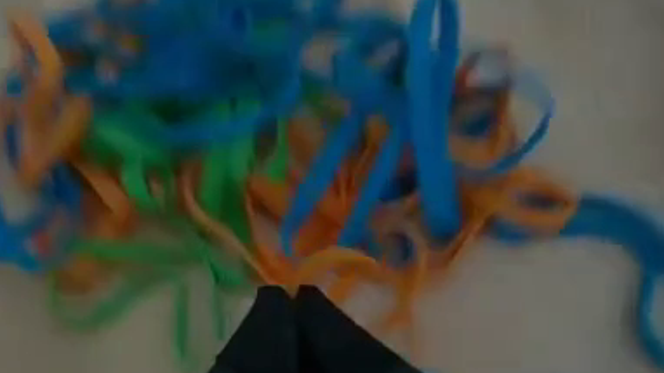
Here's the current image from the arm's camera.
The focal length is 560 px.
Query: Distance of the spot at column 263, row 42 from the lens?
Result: Roughly 16.6cm
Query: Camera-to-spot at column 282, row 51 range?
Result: Roughly 16.6cm
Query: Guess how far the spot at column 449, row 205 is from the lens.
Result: Roughly 16.6cm
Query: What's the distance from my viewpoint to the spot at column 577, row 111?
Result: Roughly 19.4cm
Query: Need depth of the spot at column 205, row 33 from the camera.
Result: Roughly 16.4cm
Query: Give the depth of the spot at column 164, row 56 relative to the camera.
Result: Roughly 16.1cm
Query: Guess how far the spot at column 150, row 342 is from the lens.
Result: Roughly 15.7cm
